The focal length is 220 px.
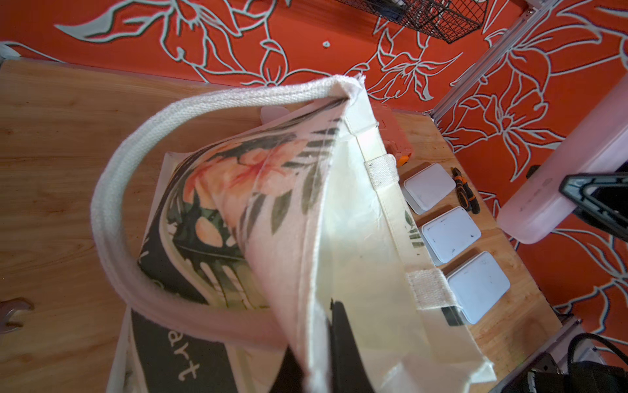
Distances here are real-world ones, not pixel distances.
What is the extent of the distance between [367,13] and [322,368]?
0.65 m

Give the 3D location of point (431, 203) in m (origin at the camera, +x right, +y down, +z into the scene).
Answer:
(0.294, 0.033, 0.571)

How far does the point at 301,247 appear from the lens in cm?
7.8

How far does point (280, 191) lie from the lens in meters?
0.09

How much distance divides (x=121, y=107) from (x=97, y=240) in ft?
1.36

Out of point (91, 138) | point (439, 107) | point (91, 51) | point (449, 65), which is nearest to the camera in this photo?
point (91, 138)

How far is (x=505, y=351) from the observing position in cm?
46.2

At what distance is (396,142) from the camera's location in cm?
59.0

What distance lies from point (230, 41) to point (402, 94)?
58.0cm

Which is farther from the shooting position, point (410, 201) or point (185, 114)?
point (410, 201)

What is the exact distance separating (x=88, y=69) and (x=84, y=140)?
6.58 inches

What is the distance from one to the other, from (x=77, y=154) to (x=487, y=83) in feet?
3.60

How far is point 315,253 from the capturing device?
0.08m

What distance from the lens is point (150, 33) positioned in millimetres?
431

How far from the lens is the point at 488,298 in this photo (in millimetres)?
488

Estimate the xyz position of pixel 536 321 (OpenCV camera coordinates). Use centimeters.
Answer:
(53.5, 30.2, 53.9)

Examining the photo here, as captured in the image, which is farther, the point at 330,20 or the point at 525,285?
the point at 525,285

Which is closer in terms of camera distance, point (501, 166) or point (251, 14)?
point (251, 14)

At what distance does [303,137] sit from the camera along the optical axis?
11.8 centimetres

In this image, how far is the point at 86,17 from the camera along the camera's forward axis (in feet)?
1.27

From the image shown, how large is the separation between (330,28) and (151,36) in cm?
37.9

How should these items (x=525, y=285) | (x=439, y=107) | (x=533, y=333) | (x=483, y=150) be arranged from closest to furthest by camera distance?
1. (x=533, y=333)
2. (x=525, y=285)
3. (x=483, y=150)
4. (x=439, y=107)

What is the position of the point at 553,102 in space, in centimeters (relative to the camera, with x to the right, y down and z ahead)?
(67.0, -23.3, 62.3)
